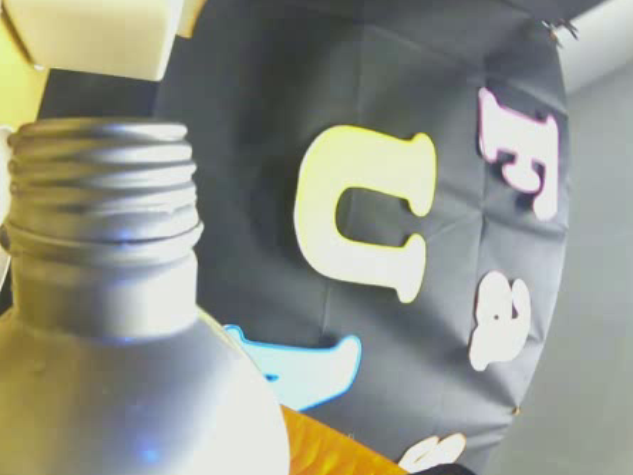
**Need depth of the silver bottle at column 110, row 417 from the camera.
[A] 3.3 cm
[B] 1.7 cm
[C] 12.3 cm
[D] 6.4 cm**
D

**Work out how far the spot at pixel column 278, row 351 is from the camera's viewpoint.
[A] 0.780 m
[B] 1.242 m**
A

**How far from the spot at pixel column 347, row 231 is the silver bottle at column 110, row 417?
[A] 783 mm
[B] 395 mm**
A

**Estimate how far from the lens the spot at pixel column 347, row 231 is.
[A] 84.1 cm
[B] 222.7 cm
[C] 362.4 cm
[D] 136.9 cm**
A

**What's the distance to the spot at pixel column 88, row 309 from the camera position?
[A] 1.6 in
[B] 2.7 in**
B

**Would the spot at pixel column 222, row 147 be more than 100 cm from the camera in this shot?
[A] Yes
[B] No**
B

